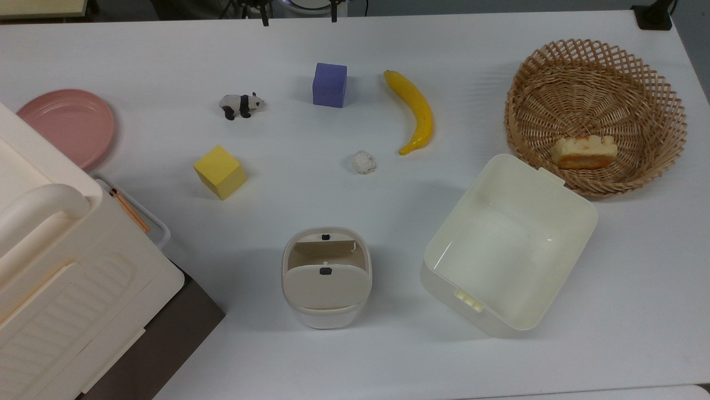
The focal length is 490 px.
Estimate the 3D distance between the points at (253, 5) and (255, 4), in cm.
0.3
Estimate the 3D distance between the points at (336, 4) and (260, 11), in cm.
10.0
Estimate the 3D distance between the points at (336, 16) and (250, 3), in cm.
11.6
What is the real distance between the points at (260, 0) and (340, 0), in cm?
10.1
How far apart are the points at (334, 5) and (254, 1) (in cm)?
10.3
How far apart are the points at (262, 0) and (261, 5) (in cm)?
1.1
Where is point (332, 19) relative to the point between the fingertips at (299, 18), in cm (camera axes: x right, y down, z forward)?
4.6, 0.4, -0.8
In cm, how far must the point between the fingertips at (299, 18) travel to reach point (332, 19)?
4.7
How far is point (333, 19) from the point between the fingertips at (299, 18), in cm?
4.8
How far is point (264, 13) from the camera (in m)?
0.648
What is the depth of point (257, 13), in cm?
65.2
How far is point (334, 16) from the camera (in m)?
0.666
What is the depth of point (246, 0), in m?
0.620
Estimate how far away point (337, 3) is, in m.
0.641
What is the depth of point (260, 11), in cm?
64.3
